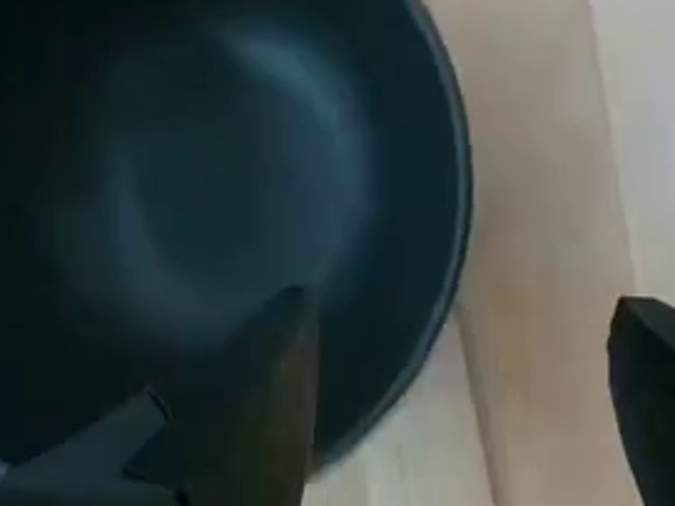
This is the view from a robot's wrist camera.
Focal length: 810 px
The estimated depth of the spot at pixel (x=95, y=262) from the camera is 23.3cm.
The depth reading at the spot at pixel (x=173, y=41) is 22.2cm.
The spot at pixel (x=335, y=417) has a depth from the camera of 18.3cm.
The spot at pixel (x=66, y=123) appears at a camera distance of 22.5cm.
